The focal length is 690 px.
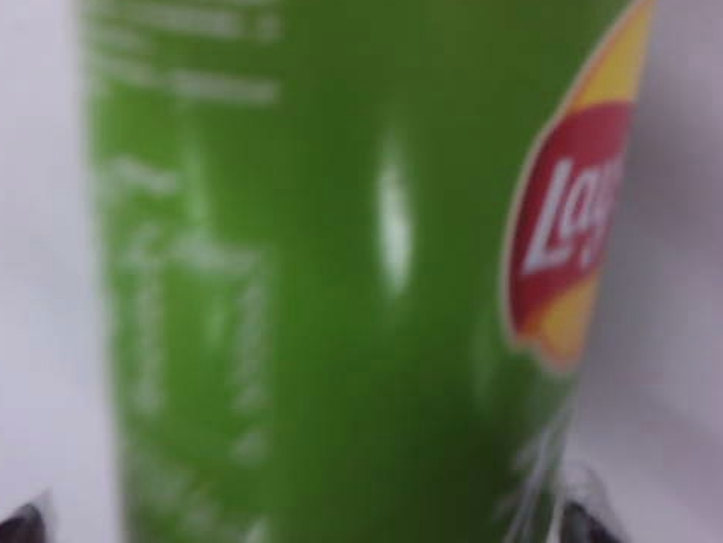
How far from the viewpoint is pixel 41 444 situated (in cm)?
17.8

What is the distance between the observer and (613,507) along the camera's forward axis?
0.496ft

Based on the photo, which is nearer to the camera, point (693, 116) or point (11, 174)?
point (693, 116)

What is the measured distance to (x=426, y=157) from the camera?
0.07 m

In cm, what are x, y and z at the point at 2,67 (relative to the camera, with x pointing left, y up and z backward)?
(7.4, 4.2, -14.2)

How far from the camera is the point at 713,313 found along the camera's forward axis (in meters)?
0.13

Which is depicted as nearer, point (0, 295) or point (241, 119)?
point (241, 119)

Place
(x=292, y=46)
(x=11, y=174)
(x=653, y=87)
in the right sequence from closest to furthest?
(x=292, y=46), (x=653, y=87), (x=11, y=174)

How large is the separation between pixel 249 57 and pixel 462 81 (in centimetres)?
2.0

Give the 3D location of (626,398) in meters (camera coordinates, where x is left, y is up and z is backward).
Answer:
(-0.053, -0.026, -0.141)

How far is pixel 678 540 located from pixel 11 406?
0.16 meters

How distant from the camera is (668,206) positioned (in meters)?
0.13

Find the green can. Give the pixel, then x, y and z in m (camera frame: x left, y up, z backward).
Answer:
(377, 189), at (-0.002, 0.008, -0.065)

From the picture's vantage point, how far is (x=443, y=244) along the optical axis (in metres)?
0.07

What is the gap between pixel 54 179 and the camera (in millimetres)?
149

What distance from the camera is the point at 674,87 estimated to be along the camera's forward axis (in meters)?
0.12

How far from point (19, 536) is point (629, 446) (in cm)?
11.3

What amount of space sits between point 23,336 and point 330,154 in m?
0.13
